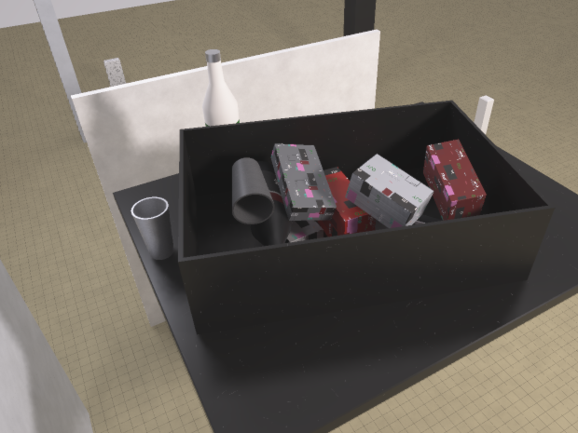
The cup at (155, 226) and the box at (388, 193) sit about 43 centimetres from each other.
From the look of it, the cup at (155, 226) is 91 centimetres from the camera.
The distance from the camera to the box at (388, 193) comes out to 85 centimetres.
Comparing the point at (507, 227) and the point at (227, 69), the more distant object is the point at (227, 69).
